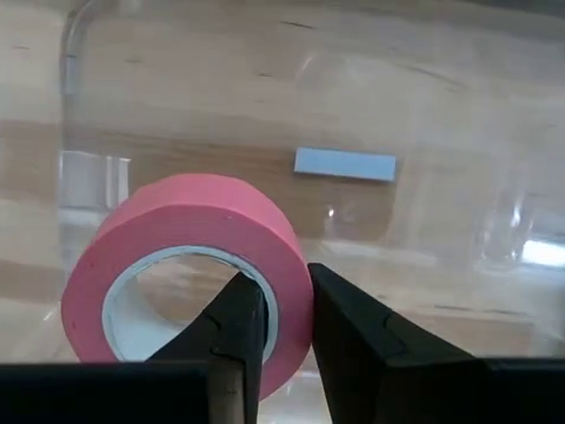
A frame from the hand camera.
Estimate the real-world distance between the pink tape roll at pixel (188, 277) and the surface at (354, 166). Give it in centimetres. 8.2 cm
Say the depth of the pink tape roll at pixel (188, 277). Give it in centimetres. 15.7 cm
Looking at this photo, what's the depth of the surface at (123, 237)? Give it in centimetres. 8.2 cm
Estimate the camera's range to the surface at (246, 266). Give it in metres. 0.087 m
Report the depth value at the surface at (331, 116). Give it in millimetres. 149 mm
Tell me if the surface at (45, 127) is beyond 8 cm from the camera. yes
